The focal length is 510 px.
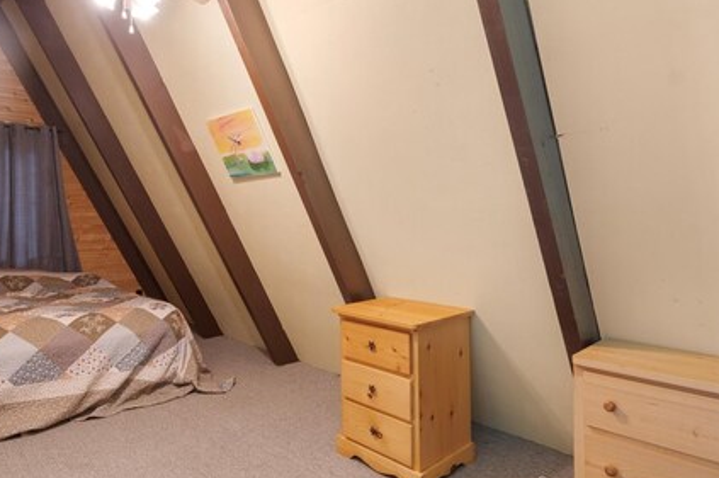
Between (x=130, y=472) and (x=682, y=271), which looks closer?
(x=682, y=271)

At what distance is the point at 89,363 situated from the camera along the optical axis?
2.78 metres

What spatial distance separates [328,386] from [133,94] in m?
2.22

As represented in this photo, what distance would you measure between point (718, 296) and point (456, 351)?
960mm

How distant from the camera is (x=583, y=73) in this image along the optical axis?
4.85ft

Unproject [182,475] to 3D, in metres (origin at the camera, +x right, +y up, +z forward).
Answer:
(-0.74, -0.98, 2.17)

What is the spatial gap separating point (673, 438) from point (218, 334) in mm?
3698

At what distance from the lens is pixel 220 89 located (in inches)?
99.5

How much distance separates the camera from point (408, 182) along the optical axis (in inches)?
83.5

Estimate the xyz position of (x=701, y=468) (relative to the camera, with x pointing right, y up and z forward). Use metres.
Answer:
(0.90, -0.61, 1.47)

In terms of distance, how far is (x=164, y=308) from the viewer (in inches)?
125

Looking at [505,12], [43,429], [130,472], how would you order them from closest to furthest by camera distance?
[505,12]
[130,472]
[43,429]

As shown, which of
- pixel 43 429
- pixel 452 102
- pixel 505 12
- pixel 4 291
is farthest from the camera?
pixel 4 291

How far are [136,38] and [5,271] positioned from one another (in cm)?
260

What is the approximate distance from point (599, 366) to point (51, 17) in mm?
3781

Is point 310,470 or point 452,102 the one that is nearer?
point 452,102

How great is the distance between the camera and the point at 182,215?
12.3 ft

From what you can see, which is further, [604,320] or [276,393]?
[276,393]

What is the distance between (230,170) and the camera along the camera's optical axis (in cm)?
287

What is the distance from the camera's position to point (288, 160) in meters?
2.26

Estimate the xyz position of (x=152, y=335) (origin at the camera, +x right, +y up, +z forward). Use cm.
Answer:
(-123, -57, 300)

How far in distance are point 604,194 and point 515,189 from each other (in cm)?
28

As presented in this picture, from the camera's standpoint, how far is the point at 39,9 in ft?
10.7
